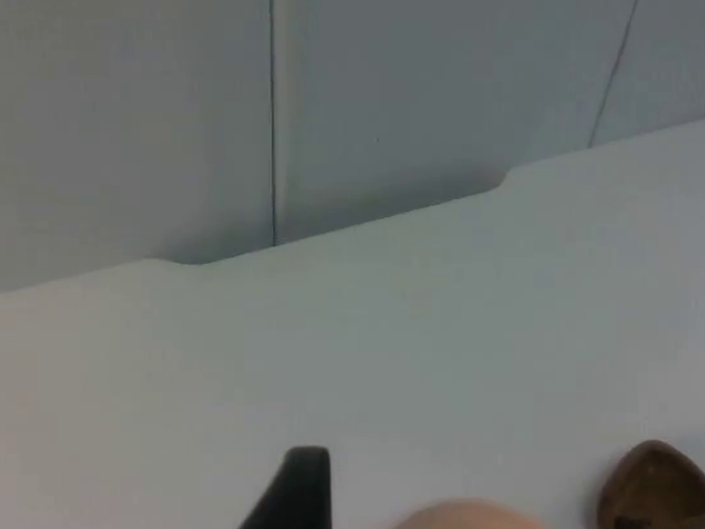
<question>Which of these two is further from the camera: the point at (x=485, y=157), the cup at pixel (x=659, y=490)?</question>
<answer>The point at (x=485, y=157).</answer>
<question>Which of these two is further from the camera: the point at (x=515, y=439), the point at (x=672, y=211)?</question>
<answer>The point at (x=672, y=211).</answer>
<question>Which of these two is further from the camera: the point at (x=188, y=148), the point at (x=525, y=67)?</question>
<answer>The point at (x=525, y=67).</answer>
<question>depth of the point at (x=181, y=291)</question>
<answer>It's roughly 726 mm from the lens.</answer>
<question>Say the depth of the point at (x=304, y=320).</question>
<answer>The depth is 709 mm.</answer>
